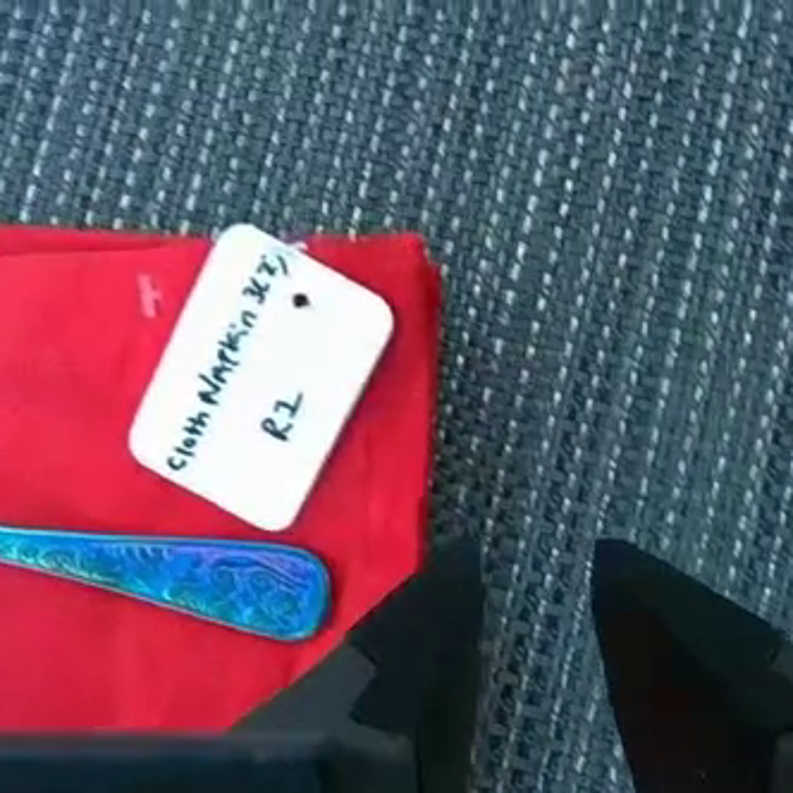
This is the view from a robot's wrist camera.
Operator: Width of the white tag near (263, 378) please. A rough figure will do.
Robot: Roughly 0.04 metres
